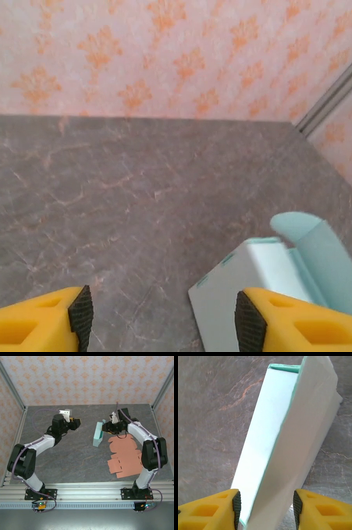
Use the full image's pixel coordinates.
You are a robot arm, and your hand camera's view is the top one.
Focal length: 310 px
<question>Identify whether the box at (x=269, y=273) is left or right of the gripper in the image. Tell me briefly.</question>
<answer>Easy: right.</answer>
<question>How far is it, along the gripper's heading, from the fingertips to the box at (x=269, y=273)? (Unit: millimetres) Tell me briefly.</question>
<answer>113 mm along the approach axis.</answer>
